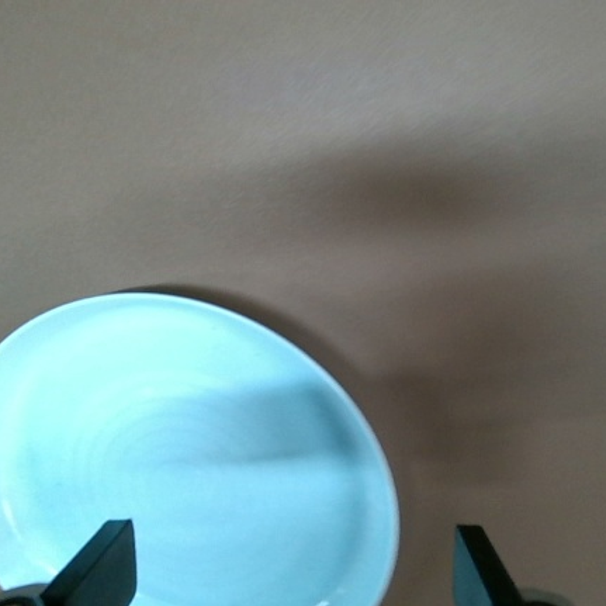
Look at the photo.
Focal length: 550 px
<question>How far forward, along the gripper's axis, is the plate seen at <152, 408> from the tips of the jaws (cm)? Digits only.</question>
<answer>6.2</answer>
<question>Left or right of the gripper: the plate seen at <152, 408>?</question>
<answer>left</answer>
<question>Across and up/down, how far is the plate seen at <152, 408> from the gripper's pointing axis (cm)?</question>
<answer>left: 6.3 and up: 2.5</answer>
